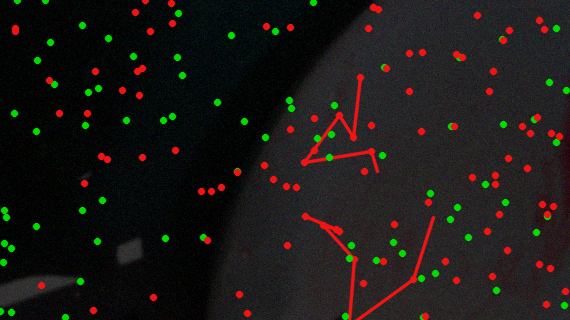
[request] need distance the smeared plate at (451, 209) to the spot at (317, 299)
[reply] About 5.2 centimetres
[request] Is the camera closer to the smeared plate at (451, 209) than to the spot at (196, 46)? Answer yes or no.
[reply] No
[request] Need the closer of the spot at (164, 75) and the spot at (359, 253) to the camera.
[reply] The spot at (164, 75)
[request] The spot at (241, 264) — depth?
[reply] About 11.2 centimetres
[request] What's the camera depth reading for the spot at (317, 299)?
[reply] About 13.0 centimetres
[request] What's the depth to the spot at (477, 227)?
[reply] About 15.2 centimetres
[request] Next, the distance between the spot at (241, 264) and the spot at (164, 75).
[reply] About 5.1 centimetres
